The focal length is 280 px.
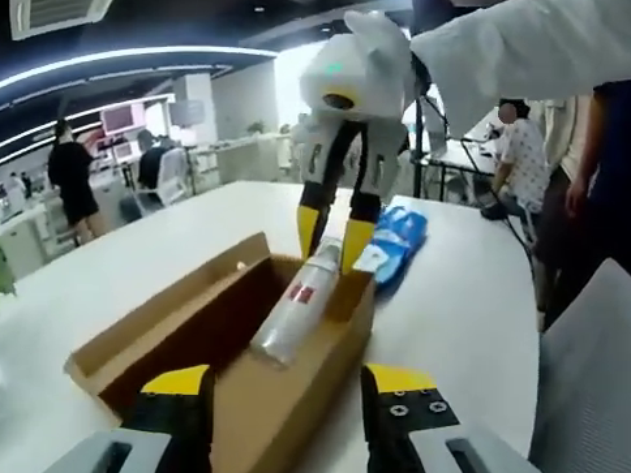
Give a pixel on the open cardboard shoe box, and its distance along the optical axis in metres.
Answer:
(241, 368), 0.298 metres

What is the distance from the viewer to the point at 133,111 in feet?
8.229

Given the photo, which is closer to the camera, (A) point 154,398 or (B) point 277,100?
(A) point 154,398

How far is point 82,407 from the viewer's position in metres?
0.206

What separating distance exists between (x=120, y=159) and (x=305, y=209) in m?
3.345

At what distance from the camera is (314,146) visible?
0.750ft

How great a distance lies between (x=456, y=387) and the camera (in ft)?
0.815

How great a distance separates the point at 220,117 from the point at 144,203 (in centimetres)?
436.3

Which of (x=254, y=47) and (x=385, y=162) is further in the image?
(x=254, y=47)

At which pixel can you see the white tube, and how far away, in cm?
(300, 314), 18.2 cm

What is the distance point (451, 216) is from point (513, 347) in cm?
47.2

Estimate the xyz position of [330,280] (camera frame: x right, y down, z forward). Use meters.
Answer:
(0.012, 0.034, 0.209)

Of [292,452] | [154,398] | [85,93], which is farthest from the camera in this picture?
[85,93]

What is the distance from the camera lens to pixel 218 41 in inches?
150.03

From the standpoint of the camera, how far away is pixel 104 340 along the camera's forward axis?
0.279 meters

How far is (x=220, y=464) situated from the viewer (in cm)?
18.0

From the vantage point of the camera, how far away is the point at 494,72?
0.619 feet

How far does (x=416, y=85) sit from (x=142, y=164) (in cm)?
283.1

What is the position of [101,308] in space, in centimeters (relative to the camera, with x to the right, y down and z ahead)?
(-41.7, 13.8, 40.5)
